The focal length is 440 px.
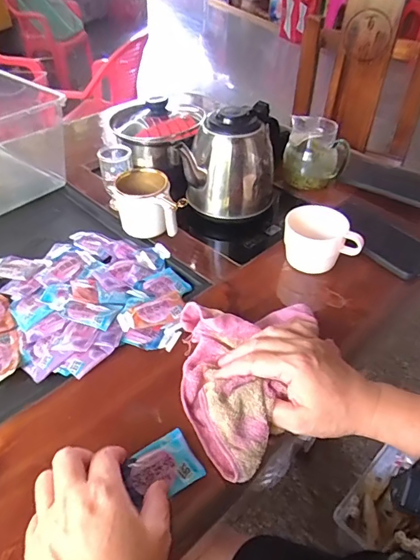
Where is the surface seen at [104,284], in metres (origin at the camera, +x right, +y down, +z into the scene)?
(-0.134, 0.006, 0.550)

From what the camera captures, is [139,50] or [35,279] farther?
[139,50]

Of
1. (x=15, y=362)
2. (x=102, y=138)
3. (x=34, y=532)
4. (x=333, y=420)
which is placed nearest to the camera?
(x=34, y=532)

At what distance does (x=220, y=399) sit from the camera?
0.389 metres

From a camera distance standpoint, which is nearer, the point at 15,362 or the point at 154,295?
the point at 15,362

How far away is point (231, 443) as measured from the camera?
0.369m

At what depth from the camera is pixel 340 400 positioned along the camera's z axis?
1.243 ft

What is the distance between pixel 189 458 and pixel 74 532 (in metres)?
0.120

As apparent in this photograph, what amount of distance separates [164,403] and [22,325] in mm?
207

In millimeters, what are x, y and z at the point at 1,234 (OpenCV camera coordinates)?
(-314, -69, 658)

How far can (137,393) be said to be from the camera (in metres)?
0.430

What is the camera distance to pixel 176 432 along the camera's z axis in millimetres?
396

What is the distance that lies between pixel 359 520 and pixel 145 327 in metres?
0.701

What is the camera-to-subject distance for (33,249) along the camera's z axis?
2.148ft

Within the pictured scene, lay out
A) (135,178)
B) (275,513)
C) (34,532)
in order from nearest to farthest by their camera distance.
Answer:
1. (34,532)
2. (135,178)
3. (275,513)

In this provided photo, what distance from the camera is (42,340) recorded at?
48.5 centimetres

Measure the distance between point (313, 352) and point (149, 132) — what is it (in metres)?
0.485

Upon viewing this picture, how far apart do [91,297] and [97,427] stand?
0.556 feet

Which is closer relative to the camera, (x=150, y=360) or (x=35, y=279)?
(x=150, y=360)

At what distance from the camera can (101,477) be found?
31.0 cm

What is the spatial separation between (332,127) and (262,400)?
0.530 m

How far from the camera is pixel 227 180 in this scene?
0.650 m

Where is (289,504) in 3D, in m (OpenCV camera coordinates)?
(0.187, 0.528, 1.025)
